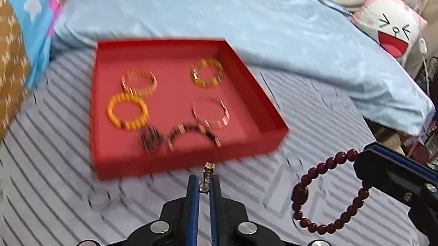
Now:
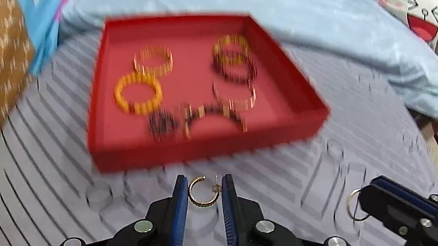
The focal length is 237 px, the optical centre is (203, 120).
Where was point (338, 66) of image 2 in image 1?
[302, 87]
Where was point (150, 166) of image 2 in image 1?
[140, 175]
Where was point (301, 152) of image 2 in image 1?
[265, 164]
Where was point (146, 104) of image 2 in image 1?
[135, 122]
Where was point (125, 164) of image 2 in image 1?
[120, 172]
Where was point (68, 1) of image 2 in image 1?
[59, 17]
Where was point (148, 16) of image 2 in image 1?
[135, 39]
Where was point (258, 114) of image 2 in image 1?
[229, 132]
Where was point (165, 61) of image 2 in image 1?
[150, 83]
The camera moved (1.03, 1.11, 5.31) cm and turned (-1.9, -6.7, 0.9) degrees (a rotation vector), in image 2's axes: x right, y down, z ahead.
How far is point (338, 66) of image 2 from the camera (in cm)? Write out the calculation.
In image 1: (302, 87)
Lens distortion: too large to triangulate
Estimated depth ≈ 38.5 cm
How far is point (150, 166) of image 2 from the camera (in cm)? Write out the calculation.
In image 1: (140, 175)
Lens distortion: small
Without the rotation = (140, 175) rotated by (1.9, 6.7, -0.9) degrees = (170, 166)
Shift in x = 170 − 150 = 20 px
Pixels from centre = 170 − 203 = -33 px
Depth = (focal length × move right − pixels from centre × move ahead) / shift = (237 × 1.03 − (-33) × 5.31) / 20 = (244.11 − (-175.23)) / 20 = 419.34 / 20 = 21.0 cm
